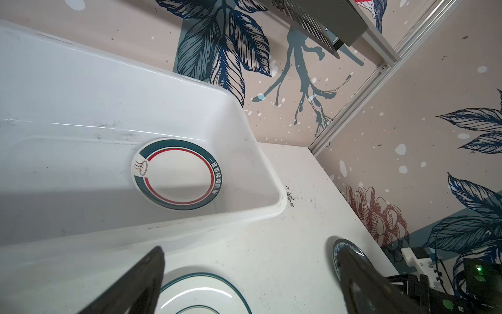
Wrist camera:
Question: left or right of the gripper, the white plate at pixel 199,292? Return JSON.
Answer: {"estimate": "left"}

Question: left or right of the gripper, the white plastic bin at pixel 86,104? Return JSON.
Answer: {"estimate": "left"}

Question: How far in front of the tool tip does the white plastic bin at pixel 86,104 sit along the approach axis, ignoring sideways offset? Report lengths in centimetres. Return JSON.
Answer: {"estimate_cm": 27.4}

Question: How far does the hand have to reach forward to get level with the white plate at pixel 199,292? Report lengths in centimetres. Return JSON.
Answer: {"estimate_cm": 8.7}

